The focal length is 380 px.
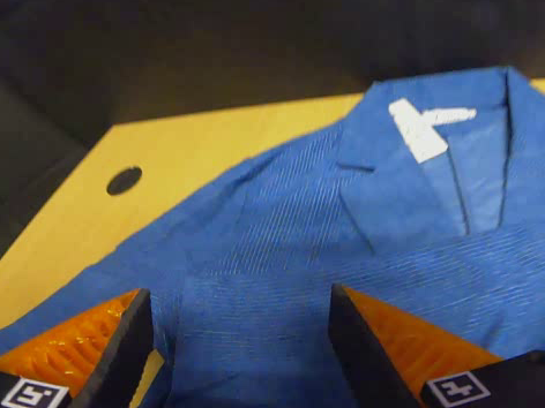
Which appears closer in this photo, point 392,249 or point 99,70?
point 392,249

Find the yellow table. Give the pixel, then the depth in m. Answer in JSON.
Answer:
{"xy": [231, 138], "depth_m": 0.398}

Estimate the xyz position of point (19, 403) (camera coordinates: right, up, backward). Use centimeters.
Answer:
(-5.4, -5.5, -5.7)

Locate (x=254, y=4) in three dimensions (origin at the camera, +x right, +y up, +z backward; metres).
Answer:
(-0.012, 0.203, -0.287)

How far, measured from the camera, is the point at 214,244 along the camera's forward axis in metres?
0.29

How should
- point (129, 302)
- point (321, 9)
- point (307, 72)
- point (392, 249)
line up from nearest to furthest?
point (129, 302), point (392, 249), point (321, 9), point (307, 72)

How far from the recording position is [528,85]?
266 mm

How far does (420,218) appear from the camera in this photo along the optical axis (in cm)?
24.6

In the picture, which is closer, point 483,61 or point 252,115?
point 483,61

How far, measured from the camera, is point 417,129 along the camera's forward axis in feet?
0.99

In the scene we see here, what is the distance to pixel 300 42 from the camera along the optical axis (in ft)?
1.07

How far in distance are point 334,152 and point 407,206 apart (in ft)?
0.32

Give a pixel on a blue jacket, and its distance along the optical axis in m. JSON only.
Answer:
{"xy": [450, 277], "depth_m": 0.194}

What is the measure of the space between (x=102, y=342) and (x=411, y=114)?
0.32 m

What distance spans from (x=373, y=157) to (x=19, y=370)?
0.952ft

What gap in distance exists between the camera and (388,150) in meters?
0.30

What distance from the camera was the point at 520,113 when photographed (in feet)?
0.83

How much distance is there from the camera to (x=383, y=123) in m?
0.32

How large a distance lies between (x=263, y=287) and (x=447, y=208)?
14.1 centimetres
